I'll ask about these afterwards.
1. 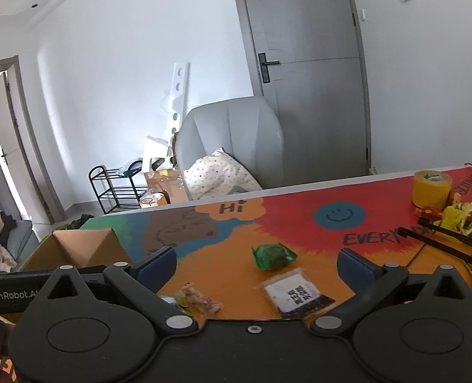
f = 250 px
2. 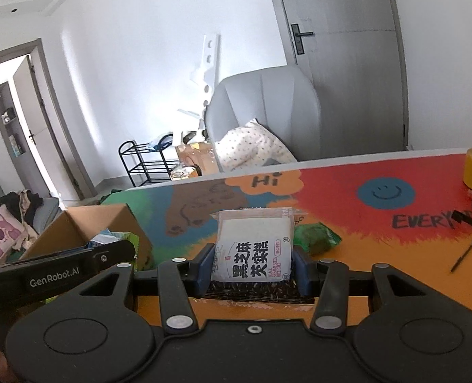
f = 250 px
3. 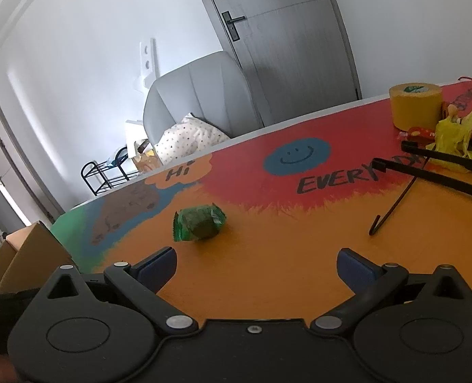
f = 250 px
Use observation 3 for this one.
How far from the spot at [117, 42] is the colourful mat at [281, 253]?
2.111 meters

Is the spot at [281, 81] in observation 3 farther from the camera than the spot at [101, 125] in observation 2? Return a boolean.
false

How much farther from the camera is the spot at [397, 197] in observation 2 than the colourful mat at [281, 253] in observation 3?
0.107 meters

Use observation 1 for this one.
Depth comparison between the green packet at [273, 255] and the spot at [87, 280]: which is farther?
the green packet at [273, 255]

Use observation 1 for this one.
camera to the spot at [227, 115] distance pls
1.102 meters

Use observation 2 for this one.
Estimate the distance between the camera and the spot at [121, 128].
2.376 meters

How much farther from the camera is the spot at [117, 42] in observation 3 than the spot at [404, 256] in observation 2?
1.370 meters

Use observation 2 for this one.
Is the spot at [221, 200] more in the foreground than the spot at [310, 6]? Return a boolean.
true

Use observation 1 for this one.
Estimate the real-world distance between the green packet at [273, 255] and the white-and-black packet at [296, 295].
0.080 meters

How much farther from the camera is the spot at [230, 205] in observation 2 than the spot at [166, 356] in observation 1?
0.397 meters

